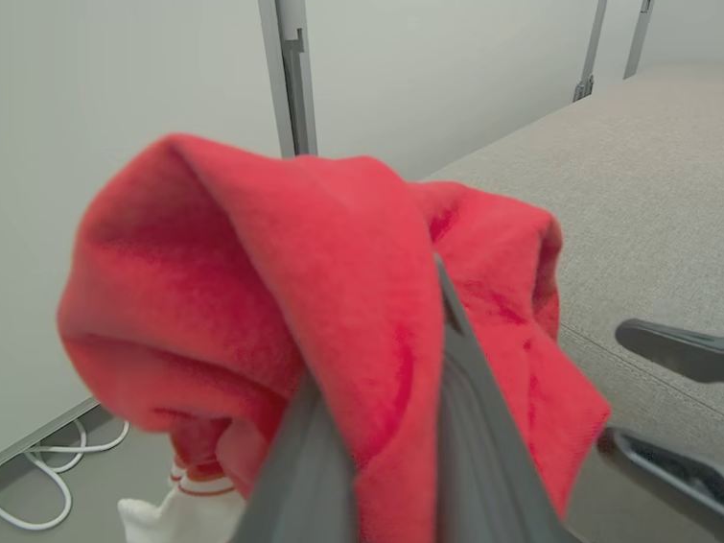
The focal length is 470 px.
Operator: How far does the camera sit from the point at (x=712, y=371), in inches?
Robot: I'd estimate 5.1 in.
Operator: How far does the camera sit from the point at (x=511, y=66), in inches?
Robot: I'd estimate 42.2 in.
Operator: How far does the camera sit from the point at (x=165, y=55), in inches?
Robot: I'd estimate 22.2 in.
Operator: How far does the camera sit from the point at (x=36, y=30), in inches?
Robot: I'd estimate 18.5 in.
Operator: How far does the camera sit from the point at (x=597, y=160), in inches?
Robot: I'd estimate 22.2 in.
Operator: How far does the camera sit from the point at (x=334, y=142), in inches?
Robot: I'd estimate 31.9 in.
